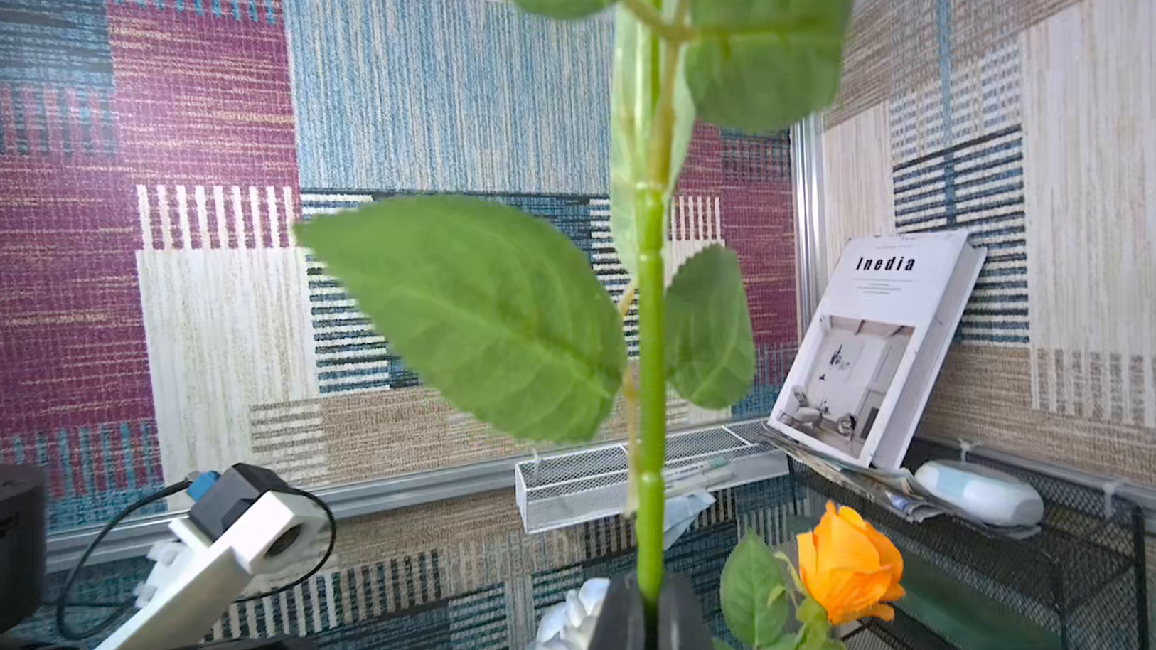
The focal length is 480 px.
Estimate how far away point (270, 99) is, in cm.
51.0
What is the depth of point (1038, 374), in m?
0.504
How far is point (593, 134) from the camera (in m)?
0.646
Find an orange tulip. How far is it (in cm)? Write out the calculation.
Pixel: (849, 555)
Edge pixels: (820, 604), (883, 535)
Size in the image = √((883 - 820)² + (604 - 535)²) = 93 px
Actual size ≈ 5.4 cm
Distance from the camera = focal length · actual size / size in the image = 480 · 5.4 / 93 = 27.9 cm
